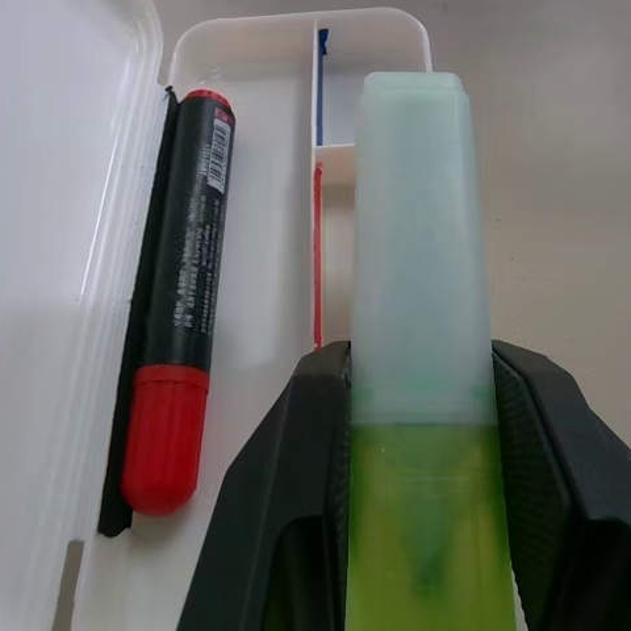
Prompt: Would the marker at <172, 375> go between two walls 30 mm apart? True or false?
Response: true

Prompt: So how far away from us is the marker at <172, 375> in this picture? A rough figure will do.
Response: 129 mm

